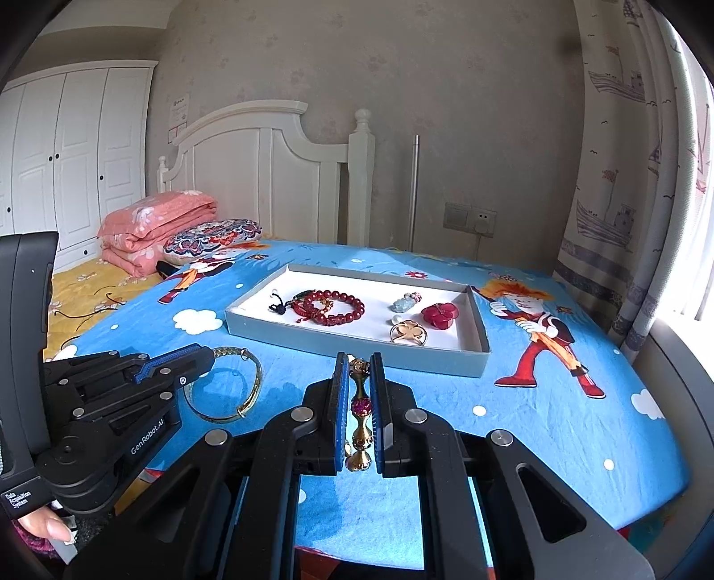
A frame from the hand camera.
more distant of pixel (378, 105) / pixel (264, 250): Pixel (378, 105)
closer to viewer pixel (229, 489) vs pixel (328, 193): Pixel (229, 489)
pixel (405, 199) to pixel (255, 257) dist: 579 mm
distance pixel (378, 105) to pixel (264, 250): 675 mm
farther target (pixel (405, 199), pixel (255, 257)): Pixel (405, 199)
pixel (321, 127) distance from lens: 925 mm
